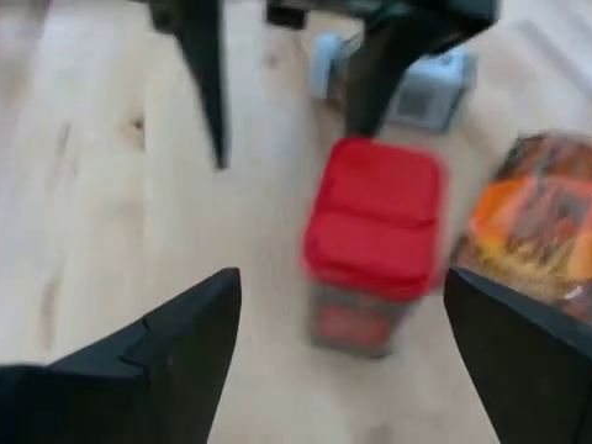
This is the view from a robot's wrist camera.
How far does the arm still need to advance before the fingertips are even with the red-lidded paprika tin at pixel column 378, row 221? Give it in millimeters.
32 millimeters

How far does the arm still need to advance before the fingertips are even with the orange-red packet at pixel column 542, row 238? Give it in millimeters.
107 millimeters

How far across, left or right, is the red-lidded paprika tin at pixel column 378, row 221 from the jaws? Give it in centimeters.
1.3 centimeters right

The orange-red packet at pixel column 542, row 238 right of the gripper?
yep

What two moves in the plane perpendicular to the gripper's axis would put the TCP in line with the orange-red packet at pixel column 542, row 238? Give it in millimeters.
118 millimeters right; 32 millimeters down

